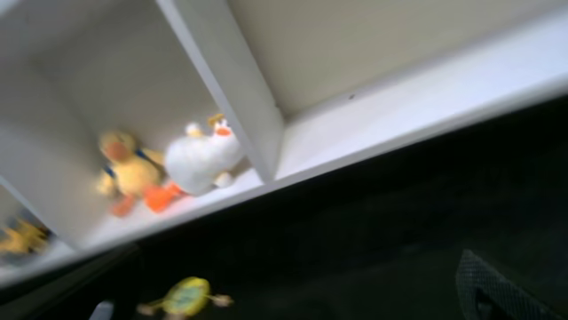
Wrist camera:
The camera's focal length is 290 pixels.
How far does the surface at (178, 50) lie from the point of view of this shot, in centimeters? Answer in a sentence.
Looking through the camera, the surface at (178, 50) is about 43.6 centimeters away.

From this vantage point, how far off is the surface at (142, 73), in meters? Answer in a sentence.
Seen from the camera, the surface at (142, 73) lies at a depth of 0.453 meters.

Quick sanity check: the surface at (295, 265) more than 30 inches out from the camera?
nope

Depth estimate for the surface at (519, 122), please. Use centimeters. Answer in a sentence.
The estimated depth of the surface at (519, 122) from the camera is 34.8 centimeters.

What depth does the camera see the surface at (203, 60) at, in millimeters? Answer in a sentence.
The camera is separated from the surface at (203, 60) by 265 millimeters.

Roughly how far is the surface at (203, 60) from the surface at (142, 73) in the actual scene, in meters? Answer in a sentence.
The distance separating the surface at (203, 60) and the surface at (142, 73) is roughly 0.243 meters.

